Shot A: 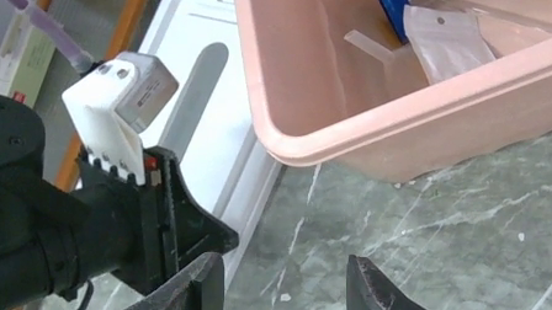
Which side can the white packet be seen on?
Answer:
right
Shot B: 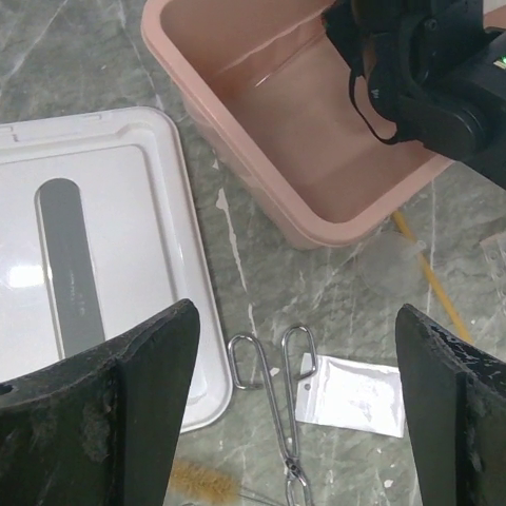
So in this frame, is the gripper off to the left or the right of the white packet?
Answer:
left
